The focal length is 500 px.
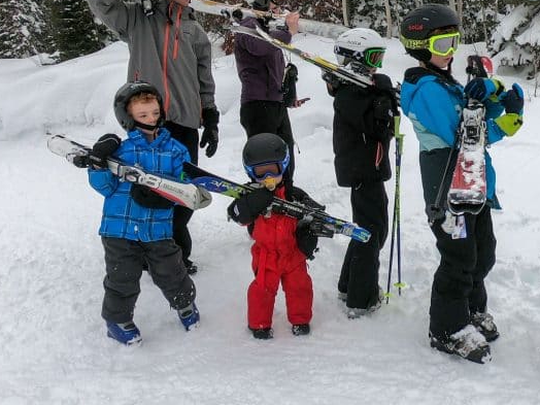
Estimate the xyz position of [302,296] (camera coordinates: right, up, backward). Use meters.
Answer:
(0.25, -0.67, -3.72)

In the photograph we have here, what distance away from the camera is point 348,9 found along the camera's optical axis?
72.0 ft

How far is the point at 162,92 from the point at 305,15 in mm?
18393

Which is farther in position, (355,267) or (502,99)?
(355,267)

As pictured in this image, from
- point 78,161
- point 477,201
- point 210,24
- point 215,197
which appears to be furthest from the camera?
point 210,24

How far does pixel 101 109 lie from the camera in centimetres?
1137

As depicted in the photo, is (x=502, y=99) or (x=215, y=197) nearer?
(x=502, y=99)

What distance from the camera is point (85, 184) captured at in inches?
303

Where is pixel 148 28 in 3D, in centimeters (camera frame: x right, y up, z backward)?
(-94, 137, -395)

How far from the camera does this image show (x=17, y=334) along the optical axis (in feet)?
13.2

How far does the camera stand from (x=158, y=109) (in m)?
3.58

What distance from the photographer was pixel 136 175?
341cm

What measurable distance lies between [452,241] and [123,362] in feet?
7.56

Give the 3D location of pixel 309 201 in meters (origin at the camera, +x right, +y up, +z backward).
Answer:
(0.31, 0.01, -3.76)

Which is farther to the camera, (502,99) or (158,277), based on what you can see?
(158,277)

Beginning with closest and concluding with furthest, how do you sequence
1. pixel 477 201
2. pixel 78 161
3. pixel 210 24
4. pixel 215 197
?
pixel 477 201, pixel 78 161, pixel 215 197, pixel 210 24

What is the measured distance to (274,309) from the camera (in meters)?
4.16

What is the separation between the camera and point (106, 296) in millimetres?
3735

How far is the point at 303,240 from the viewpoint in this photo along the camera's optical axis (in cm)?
356

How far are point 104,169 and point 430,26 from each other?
2.31 meters

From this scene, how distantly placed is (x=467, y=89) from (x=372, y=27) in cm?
2114

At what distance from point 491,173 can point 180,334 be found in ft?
8.21

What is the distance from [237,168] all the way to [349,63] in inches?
163
